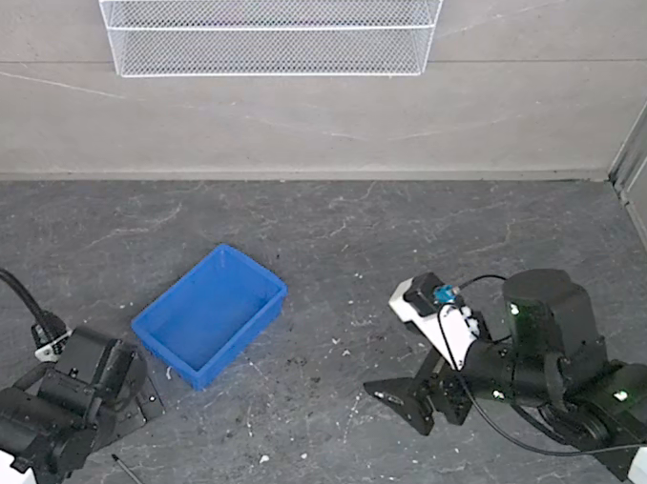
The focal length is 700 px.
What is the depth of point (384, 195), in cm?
121.7
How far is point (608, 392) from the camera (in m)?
0.55
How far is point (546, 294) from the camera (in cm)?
58.0
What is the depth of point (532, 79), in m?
1.12
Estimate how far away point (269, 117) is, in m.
1.18
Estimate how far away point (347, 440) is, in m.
0.92
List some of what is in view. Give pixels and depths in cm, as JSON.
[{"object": "white wire mesh basket", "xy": [159, 24], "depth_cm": 95.9}]
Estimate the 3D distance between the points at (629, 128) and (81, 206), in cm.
95.1
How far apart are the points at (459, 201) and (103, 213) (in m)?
0.61
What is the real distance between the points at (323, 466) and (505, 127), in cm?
66.2
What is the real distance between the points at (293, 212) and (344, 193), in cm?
10.2
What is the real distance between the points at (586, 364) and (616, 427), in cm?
6.6
